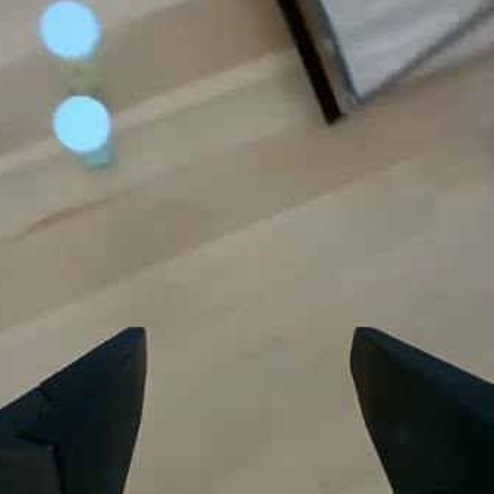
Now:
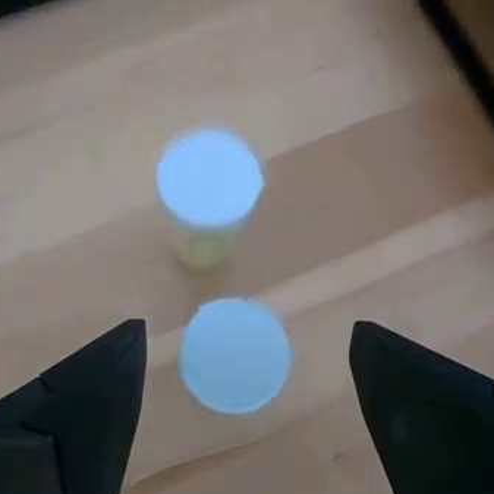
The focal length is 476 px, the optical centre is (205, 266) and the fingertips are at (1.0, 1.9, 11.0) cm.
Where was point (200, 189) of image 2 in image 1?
[64, 37]
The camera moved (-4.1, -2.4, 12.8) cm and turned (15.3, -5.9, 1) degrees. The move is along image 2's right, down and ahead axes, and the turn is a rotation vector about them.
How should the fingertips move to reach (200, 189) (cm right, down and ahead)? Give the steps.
Same point in image 1: (64, 37)
Lens distortion: small
Without the rotation = (64, 37) rotated by (-15.3, 5.9, -1) degrees = (123, 184)
Shift in x = 123 - 200 = -77 px
Pixels from centre = 123 - 205 = -82 px
Depth = (focal length × move right - pixels from centre × move ahead) / shift = (476 × (-4.1) - (-82) × 12.8) / (-77) = (-1951.6 - (-1049.6)) / (-77) = -902 / (-77) = 11.7 cm
Right of the camera = (x - centre x) × depth / focal length = (200 - 205) × 11.7 / 476 = -0.1 cm
Down from the camera = (y - centre y) × depth / focal length = (189 - 266) × 11.7 / 476 = -1.9 cm
Offset = (right, down, depth) - fingertips = (-0.1, -1.9, 11.7) - (1.0, 1.9, 11.0) = (-1.1, -3.8, 0.7) cm
Would the fingertips close on that exact spot? no
